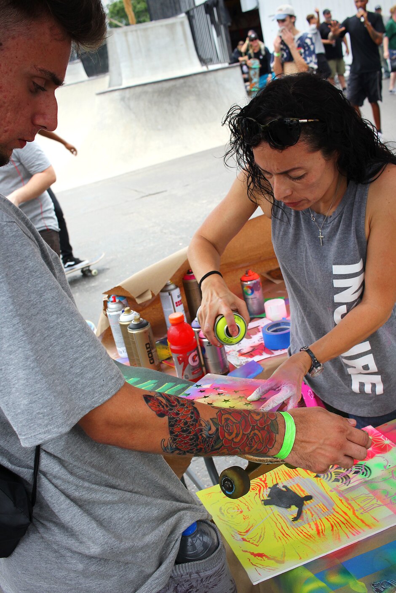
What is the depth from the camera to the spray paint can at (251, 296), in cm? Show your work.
Opposite edges: (249, 269), (256, 317)
Actual size parallel to the image plane ≈ 23.1 cm
Apparent size = √((256 − 249)² + (317 − 269)²) = 49 px
Focal length ≈ 500 px
Depth = focal length × actual size ÷ apparent size = 500 × 23.1 ÷ 49 = 235.7 cm
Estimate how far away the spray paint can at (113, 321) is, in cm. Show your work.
Opposite edges: (114, 295), (119, 357)
Actual size parallel to the image plane ≈ 27.9 cm
Apparent size = √((119 − 114)² + (357 − 295)²) = 62 px
Depth = focal length × actual size ÷ apparent size = 500 × 27.9 ÷ 62 = 225.0 cm
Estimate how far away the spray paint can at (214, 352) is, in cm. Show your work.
Opposite edges: (200, 330), (210, 373)
Actual size parallel to the image plane ≈ 17.3 cm
Apparent size = √((210 − 200)² + (373 − 330)²) = 44 px
Depth = focal length × actual size ÷ apparent size = 500 × 17.3 ÷ 44 = 196.6 cm
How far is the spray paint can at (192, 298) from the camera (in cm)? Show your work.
Opposite edges: (186, 272), (196, 317)
Actual size parallel to the image plane ≈ 22.0 cm
Apparent size = √((196 − 186)² + (317 − 272)²) = 46 px
Depth = focal length × actual size ÷ apparent size = 500 × 22.0 ÷ 46 = 239.1 cm
